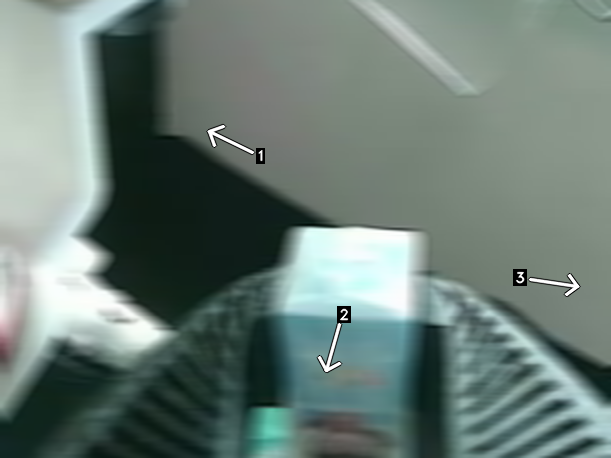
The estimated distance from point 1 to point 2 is 0.556 metres.
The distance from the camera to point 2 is 0.123 metres.
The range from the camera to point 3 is 0.486 metres.
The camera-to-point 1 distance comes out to 0.666 metres.
